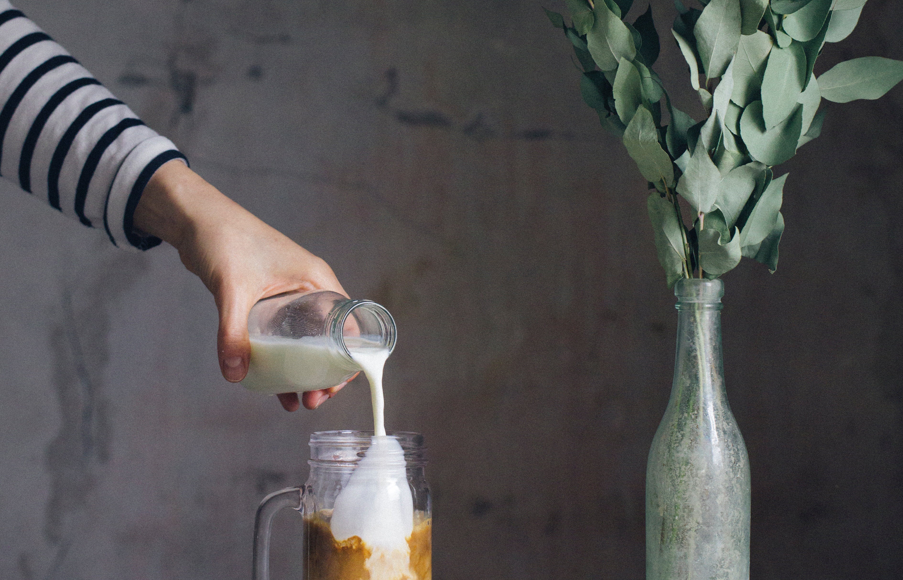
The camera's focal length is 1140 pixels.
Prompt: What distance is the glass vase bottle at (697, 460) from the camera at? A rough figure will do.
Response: I'd say 28 inches.

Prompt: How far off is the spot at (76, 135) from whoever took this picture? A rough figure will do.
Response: Around 37 inches.

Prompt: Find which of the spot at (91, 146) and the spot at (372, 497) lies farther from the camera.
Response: That's the spot at (91, 146).

